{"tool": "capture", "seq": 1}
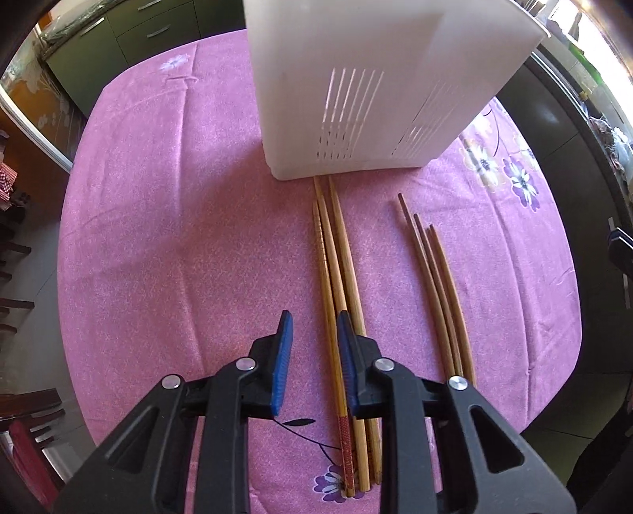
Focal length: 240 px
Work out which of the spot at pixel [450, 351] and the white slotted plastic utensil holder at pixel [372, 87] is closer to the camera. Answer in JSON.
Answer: {"estimate": "white slotted plastic utensil holder at pixel [372, 87]"}
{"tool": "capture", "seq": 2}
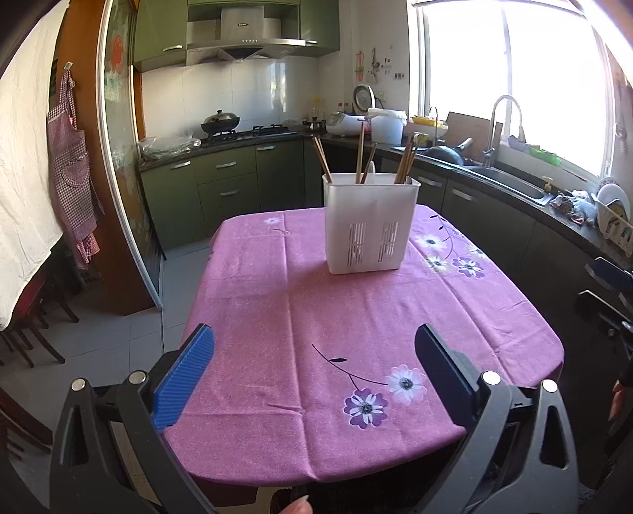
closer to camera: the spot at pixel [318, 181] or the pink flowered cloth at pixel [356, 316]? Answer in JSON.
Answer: {"estimate": "pink flowered cloth at pixel [356, 316]"}
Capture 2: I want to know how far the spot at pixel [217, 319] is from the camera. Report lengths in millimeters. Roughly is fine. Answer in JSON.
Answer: {"estimate_mm": 327}
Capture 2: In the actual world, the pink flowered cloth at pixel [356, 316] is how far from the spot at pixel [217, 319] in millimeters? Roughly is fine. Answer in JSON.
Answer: {"estimate_mm": 199}
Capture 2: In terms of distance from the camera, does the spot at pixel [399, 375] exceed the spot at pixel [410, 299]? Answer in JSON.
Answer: {"estimate": false}
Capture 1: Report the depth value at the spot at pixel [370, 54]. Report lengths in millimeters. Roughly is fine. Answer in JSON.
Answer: {"estimate_mm": 68}
